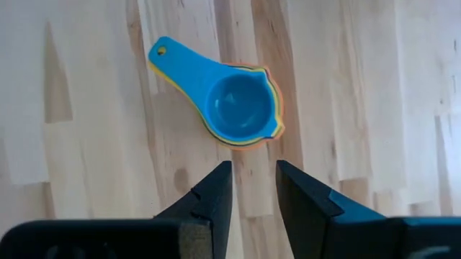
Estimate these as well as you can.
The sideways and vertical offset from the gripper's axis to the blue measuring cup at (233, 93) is 1.3 centimetres to the left and 0.9 centimetres up.
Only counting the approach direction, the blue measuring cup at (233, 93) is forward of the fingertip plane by 13.6 centimetres.
